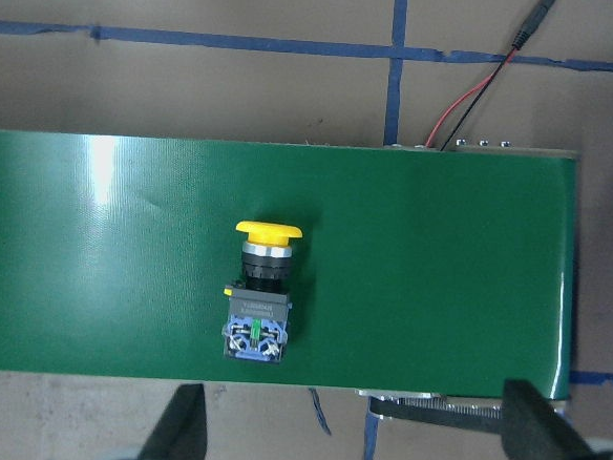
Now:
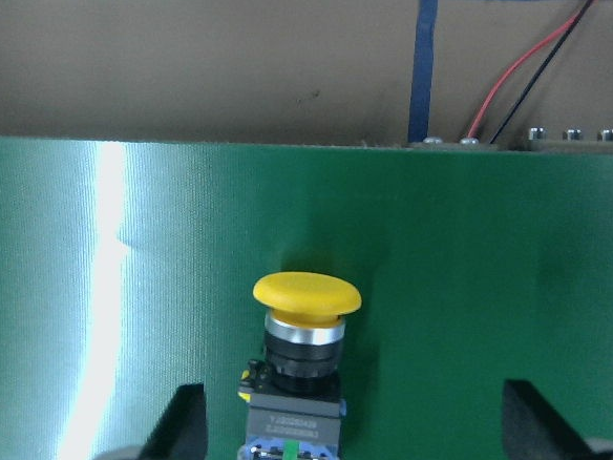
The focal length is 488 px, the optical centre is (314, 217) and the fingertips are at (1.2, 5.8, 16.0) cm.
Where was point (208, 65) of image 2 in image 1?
[243, 99]
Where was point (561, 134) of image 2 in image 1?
[476, 143]
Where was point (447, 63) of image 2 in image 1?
[409, 102]
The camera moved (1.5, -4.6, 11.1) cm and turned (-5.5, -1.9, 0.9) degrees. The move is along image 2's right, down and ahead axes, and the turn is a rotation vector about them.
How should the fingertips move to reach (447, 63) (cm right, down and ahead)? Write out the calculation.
Same point in image 1: (409, 102)
Lens distortion: small
Without the rotation = (409, 102) rotated by (5.5, 1.9, -0.9) degrees = (427, 49)
Parallax in x = 427 − 447 = -20 px
Pixels from centre = 427 − 314 = 113 px
Depth = (focal length × move right − pixels from centre × move ahead) / parallax = (488 × 1.5 − 113 × 11.1) / (-20) = (732 − 1254.3) / (-20) = -522.3 / (-20) = 26.1 cm
Right of the camera = (x − centre x) × depth / focal length = (447 − 314) × 26.1 / 488 = 7.1 cm
Down from the camera = (y − centre y) × depth / focal length = (63 − 217) × 26.1 / 488 = -8.2 cm
From the fingertips = (right, down, depth) − fingertips = (7.1, -8.2, 26.1) − (1.2, 5.8, 16.0) = (5.9, -14.0, 10.1) cm
Would the fingertips close on that exact spot? no
